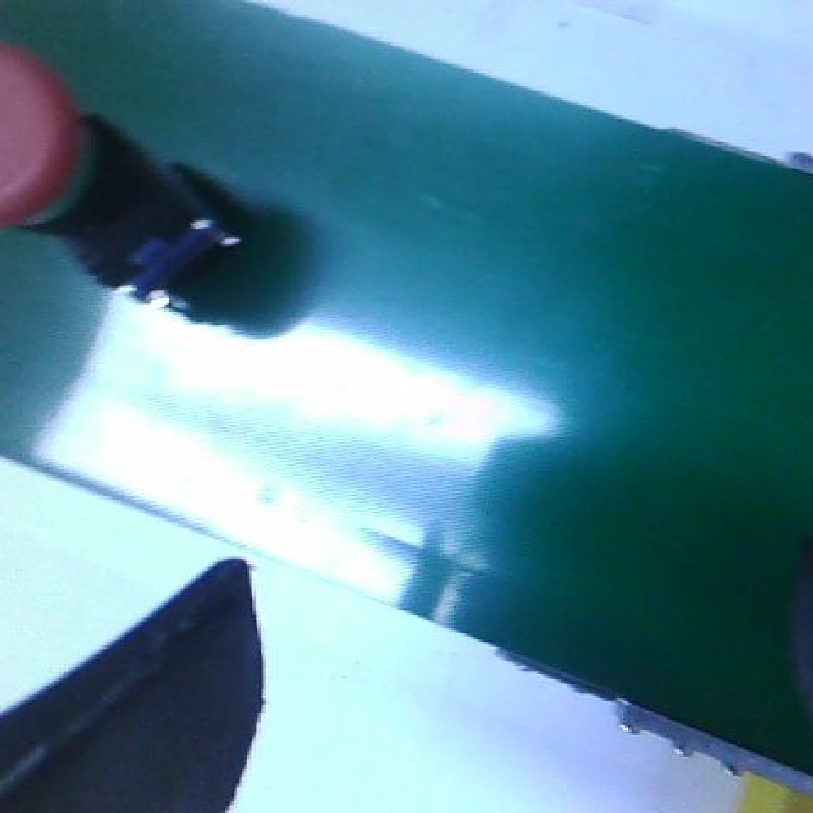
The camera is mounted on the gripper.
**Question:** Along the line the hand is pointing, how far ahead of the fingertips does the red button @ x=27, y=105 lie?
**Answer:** 7.2 cm.

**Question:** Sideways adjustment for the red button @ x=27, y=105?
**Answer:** Left: 9.8 cm.

